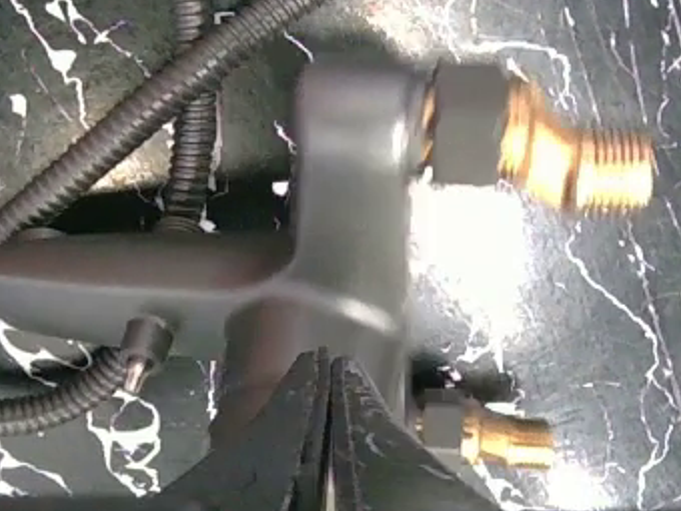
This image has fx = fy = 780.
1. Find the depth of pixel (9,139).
Pixel (9,139) sits about 26.0 cm away.
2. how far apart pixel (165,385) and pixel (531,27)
Around 18.4 cm, point to point.
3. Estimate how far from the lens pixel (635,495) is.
I'd estimate 33.2 cm.
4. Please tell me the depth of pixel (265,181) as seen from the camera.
Pixel (265,181) sits about 27.3 cm away.
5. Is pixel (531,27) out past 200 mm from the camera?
Yes
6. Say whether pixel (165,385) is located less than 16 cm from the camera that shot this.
No
